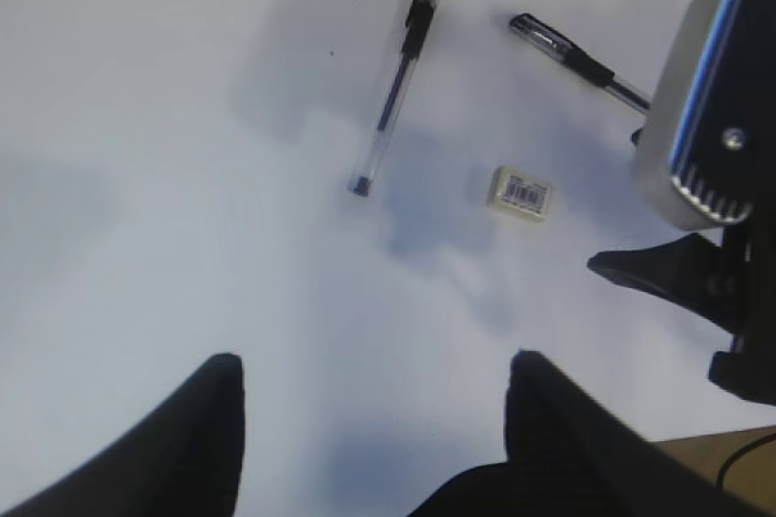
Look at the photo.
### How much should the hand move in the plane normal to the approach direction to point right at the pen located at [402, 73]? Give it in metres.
0.017 metres right, 0.029 metres up

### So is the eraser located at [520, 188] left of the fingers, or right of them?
Right

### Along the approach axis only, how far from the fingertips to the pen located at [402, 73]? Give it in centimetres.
Approximately 25.6 centimetres

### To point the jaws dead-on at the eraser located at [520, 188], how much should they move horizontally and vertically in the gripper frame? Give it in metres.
0.082 metres right, 0.031 metres down

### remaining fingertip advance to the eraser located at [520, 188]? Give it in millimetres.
Approximately 235 millimetres

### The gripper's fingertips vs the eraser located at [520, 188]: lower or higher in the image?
Lower

